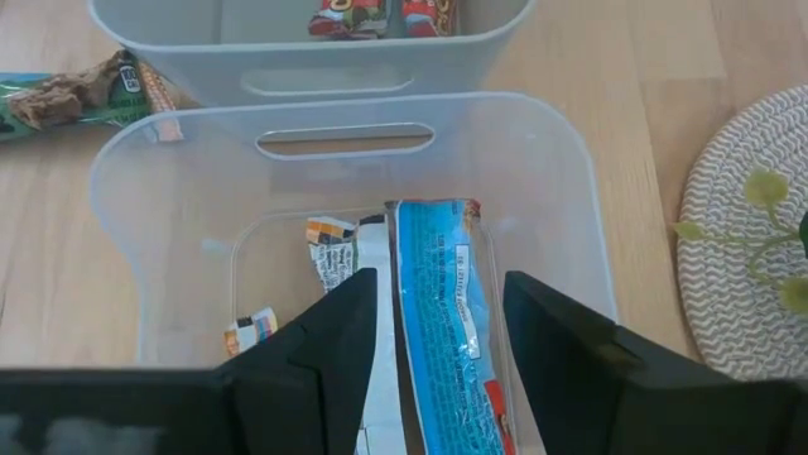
the round woven plate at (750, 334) left/right of gripper ... right
fingertip plane to the round woven plate ... 50 mm
Up/down (gripper camera) from the gripper axis to the round woven plate ... down
